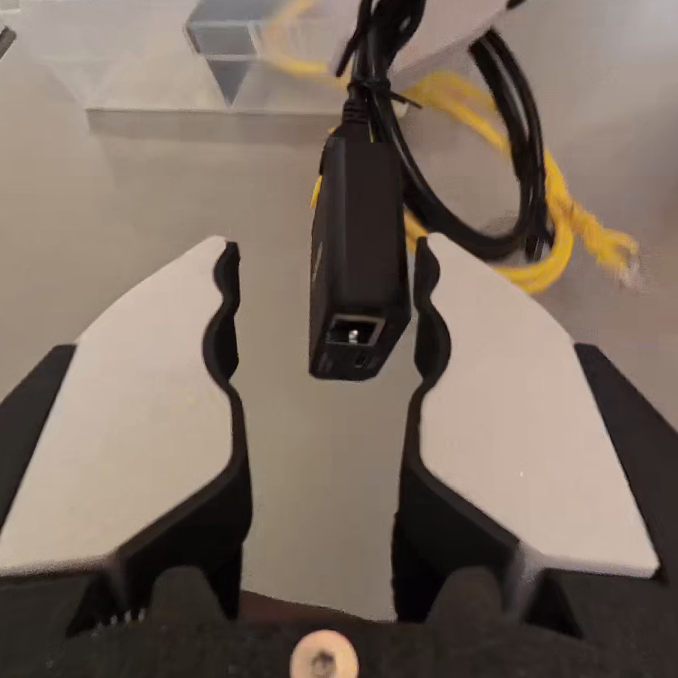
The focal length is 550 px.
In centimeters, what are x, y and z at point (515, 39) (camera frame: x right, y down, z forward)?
(12.6, -21.7, 37.8)

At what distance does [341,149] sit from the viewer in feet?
0.477

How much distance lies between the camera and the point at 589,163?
12.55 inches

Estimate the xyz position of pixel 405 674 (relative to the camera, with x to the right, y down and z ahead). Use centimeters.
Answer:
(0.6, 2.9, 5.2)

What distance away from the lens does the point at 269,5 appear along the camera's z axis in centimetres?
30.1

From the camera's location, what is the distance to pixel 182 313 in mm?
99

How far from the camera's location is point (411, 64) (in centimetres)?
18.3

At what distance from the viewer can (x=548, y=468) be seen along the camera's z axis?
7.4 centimetres

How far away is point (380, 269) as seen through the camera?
5.26 inches

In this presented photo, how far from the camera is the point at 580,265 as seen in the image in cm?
29.1

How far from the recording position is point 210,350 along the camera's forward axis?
91 millimetres
